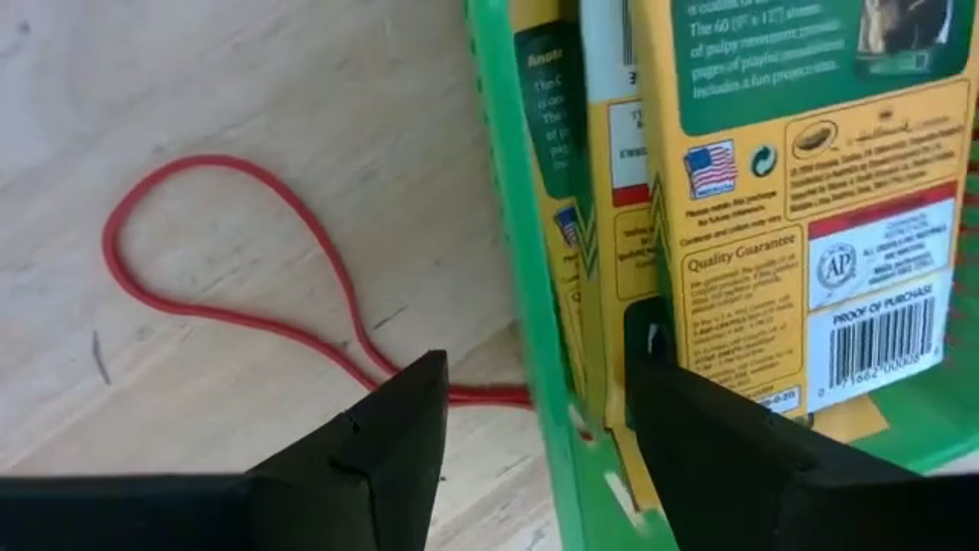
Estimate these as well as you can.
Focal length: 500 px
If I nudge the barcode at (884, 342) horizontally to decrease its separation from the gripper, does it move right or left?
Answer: left
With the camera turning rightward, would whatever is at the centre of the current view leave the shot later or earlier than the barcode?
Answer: earlier
